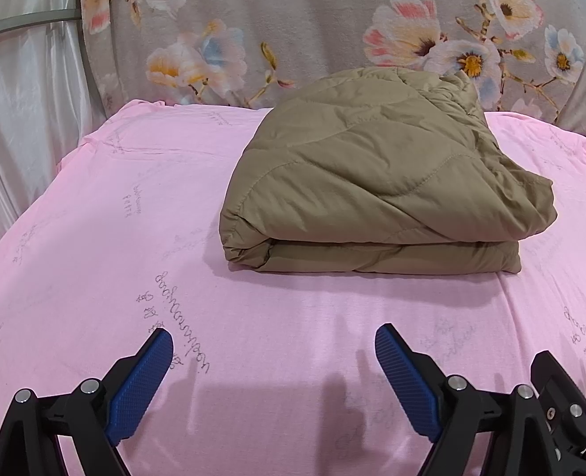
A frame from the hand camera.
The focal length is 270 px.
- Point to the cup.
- not in the image
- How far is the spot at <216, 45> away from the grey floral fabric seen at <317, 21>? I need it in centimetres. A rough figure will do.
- about 23 centimetres
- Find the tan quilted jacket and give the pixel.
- <379, 180>
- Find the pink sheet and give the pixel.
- <140, 238>
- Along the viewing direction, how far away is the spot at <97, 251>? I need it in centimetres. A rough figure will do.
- about 24 centimetres
